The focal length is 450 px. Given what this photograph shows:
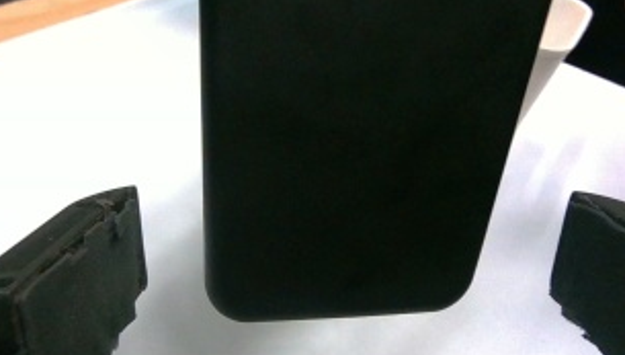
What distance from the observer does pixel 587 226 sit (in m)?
0.085

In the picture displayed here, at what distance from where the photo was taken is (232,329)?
209mm

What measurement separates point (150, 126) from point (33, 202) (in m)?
0.088

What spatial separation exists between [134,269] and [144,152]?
0.217 metres

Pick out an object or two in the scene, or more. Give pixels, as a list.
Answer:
- case [355, 120]

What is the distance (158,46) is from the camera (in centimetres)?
37.5

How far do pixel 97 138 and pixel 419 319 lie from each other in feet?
0.744

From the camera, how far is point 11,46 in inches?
13.71

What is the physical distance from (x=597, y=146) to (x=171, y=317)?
0.344m

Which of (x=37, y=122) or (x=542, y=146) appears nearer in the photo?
(x=37, y=122)

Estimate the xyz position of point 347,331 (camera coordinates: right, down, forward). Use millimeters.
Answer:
(17, 76, 217)

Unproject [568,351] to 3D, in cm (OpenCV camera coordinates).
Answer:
(13.2, 9.0, 22.6)

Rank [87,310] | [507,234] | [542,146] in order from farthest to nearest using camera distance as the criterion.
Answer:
[542,146] > [507,234] > [87,310]

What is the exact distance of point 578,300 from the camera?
3.44 inches

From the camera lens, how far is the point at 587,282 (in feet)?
0.280

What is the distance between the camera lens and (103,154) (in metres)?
0.278

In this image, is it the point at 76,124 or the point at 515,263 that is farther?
the point at 76,124

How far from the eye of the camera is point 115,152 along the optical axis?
282 mm
